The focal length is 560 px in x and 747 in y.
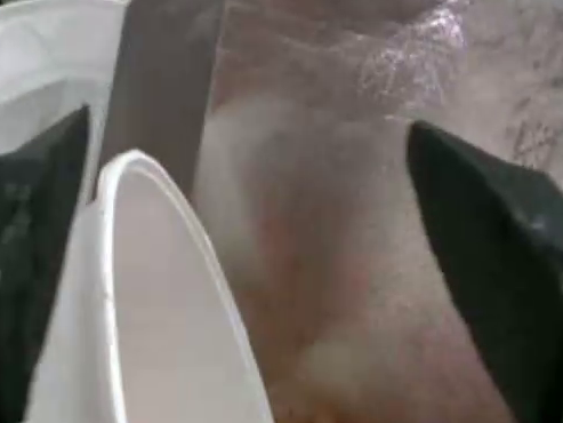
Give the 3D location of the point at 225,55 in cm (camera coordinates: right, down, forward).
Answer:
(-3.1, -6.4, 29.7)

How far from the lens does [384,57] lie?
30.7 cm

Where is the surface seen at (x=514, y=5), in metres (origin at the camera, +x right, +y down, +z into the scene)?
(0.113, -0.076, 0.283)

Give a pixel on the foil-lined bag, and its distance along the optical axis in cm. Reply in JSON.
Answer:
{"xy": [457, 84], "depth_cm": 29.6}

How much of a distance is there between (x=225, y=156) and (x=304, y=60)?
60mm

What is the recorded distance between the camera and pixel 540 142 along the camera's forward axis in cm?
27.7

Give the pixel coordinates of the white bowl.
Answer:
[171, 359]

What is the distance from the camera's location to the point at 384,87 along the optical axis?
307mm

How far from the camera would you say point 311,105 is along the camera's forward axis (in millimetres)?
311

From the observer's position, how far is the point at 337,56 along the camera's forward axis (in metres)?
0.307

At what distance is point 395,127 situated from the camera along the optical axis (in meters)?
0.299

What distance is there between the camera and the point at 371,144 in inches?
11.96

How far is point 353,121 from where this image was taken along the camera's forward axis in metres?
0.308
